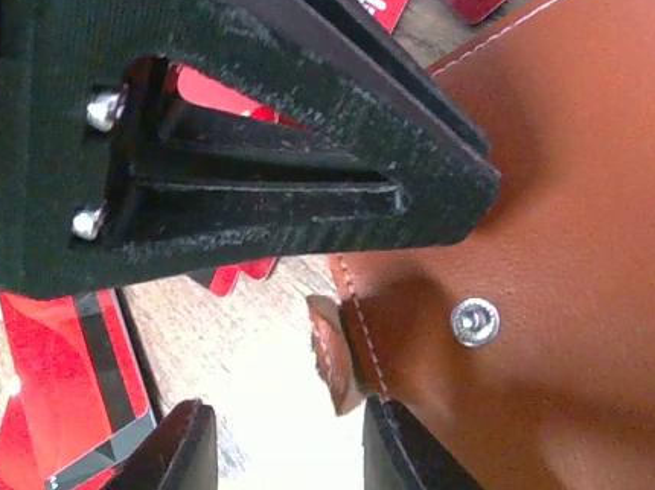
**Question:** Need depth of the point at <11, 355> from the camera.
**Answer:** I'd say 0.206 m.

**Question:** Which of the two, the point at <201, 119> or the point at <11, 84>, is further from the camera?
**Answer:** It would be the point at <201, 119>.

**Question:** Say the depth of the point at <236, 283>.
**Answer:** Its depth is about 0.159 m.

**Question:** How far does the camera sit from the point at <166, 181>?
**Answer:** It's 0.102 m away.

**Question:** Not the pixel distance, the real one: how far is the point at <11, 84> from the point at <236, 283>?
**Answer:** 0.099 m or so.

**Question:** Depth to the point at <479, 451>, please.
**Answer:** It's about 0.106 m away.

